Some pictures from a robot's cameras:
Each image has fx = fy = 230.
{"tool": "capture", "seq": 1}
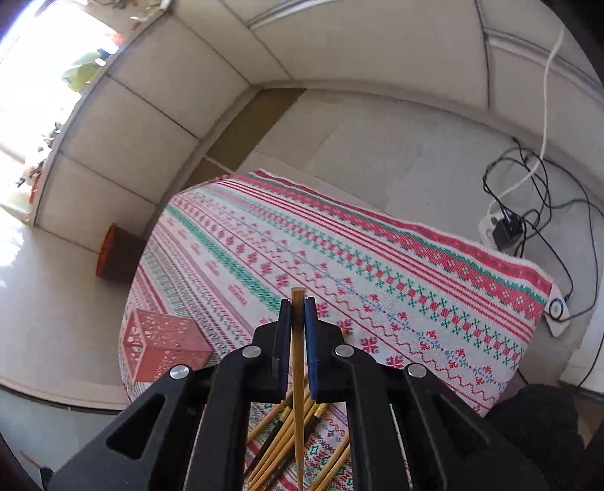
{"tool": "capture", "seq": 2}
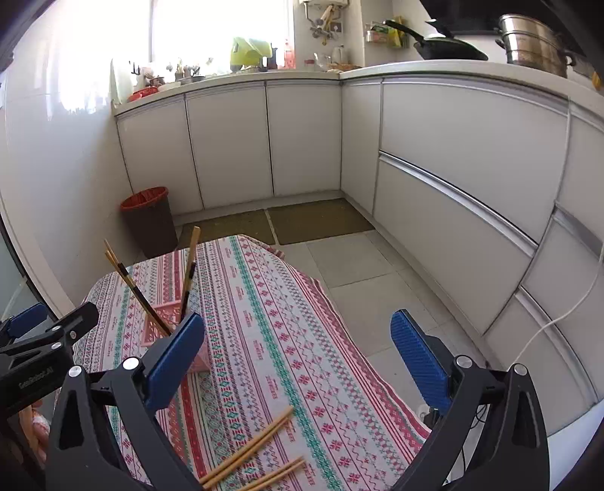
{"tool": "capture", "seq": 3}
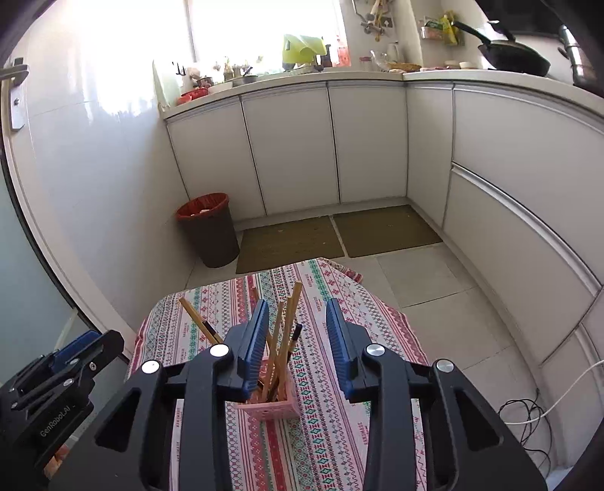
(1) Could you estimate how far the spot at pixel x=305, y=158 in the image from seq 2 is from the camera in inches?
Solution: approx. 47.2 inches
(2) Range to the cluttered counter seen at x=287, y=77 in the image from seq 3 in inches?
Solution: approx. 32.6 inches
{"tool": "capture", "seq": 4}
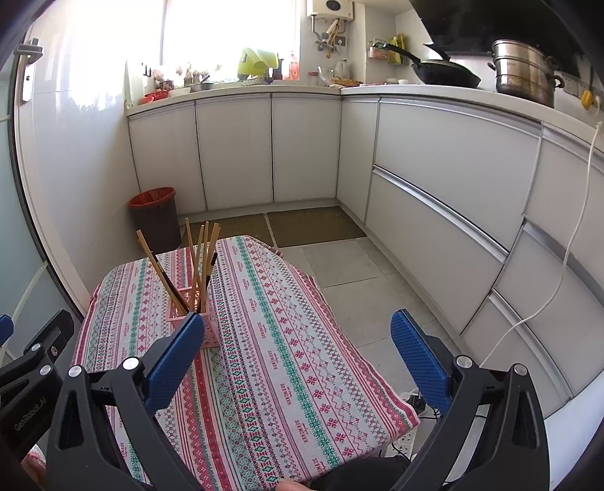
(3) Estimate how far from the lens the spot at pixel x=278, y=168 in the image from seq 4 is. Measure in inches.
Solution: approx. 49.9 inches
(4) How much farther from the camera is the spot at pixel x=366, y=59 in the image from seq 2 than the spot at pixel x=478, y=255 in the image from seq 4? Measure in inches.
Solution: 23.2 inches
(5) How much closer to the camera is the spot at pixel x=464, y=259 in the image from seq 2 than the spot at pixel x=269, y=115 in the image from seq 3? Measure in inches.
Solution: 15.4 inches
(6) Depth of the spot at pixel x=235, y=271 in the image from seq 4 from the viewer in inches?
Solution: approx. 22.9 inches
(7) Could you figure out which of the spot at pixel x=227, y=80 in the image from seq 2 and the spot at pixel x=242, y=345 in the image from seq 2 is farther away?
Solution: the spot at pixel x=227, y=80 in the image from seq 2
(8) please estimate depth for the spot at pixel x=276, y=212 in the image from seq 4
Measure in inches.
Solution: approx. 56.4 inches
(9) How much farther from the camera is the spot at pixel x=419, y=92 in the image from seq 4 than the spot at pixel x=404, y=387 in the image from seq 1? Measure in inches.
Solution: 19.4 inches
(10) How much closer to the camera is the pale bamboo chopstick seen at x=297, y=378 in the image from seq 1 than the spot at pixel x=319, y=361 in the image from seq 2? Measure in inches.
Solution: 8.4 inches
